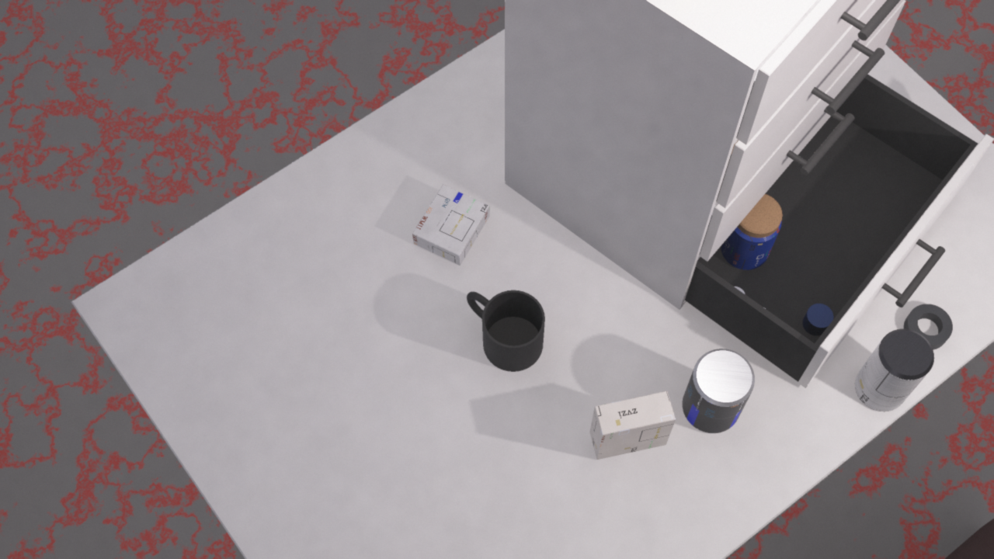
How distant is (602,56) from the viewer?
132.8cm

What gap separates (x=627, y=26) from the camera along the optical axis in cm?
125.4

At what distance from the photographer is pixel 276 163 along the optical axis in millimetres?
2843

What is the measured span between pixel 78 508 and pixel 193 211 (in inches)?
27.11

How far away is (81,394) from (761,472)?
158.3cm

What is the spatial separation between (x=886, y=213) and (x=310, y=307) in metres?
0.79

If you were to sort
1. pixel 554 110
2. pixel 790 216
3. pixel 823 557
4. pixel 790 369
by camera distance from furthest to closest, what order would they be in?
pixel 823 557 > pixel 790 216 > pixel 790 369 > pixel 554 110

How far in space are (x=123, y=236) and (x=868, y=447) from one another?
164.6 centimetres

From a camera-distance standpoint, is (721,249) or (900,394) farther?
(721,249)

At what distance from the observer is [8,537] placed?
2.48 metres

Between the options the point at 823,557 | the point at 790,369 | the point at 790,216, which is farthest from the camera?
the point at 823,557

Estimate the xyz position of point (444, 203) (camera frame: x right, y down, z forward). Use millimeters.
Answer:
(-71, -102, 1697)

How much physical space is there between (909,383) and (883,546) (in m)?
1.07

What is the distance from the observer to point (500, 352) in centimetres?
157.5

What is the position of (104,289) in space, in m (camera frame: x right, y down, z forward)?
(-0.524, 0.013, 1.680)

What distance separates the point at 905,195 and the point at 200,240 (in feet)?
3.16

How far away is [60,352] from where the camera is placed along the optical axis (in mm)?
2650

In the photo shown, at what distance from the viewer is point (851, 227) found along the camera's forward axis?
1.70m

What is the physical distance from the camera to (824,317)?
1.62m

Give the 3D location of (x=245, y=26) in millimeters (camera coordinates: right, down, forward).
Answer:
(-599, -605, 3005)

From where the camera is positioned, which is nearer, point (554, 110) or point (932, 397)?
point (554, 110)

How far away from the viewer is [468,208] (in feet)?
5.56
